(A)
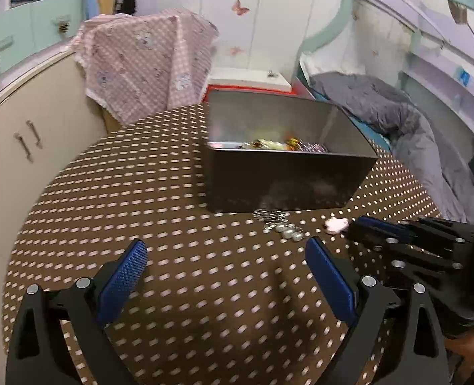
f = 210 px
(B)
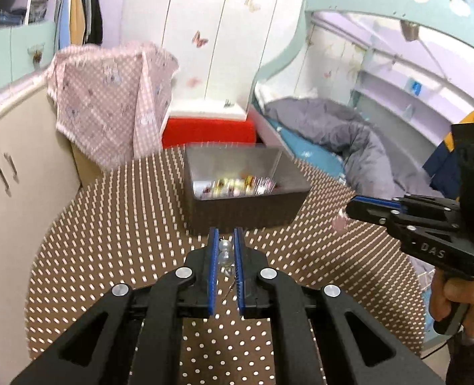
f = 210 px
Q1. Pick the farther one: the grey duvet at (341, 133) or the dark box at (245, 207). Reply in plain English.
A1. Between the dark box at (245, 207) and the grey duvet at (341, 133), the one that lies farther from the camera is the grey duvet.

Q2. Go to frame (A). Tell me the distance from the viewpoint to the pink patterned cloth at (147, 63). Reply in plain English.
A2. The picture puts the pink patterned cloth at (147, 63) at a depth of 0.676 metres.

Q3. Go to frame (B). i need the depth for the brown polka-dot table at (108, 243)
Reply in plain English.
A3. The distance between the lens and the brown polka-dot table at (108, 243) is 0.197 metres.

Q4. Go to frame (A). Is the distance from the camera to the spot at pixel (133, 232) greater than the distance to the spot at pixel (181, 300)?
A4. Yes

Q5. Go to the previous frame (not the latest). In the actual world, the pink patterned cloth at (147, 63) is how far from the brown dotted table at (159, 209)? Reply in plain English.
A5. The distance from the pink patterned cloth at (147, 63) to the brown dotted table at (159, 209) is 0.808 metres.

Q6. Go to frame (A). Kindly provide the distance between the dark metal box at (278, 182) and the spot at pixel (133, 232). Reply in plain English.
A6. The dark metal box at (278, 182) and the spot at pixel (133, 232) sit about 0.119 metres from each other.

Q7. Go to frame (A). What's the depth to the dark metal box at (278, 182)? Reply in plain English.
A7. The dark metal box at (278, 182) has a depth from the camera of 0.149 metres.

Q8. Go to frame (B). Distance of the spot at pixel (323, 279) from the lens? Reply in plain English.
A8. The depth at the spot at pixel (323, 279) is 0.222 metres.

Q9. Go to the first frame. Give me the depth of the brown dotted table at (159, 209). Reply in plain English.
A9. As far as I can tell, the brown dotted table at (159, 209) is 0.165 metres from the camera.

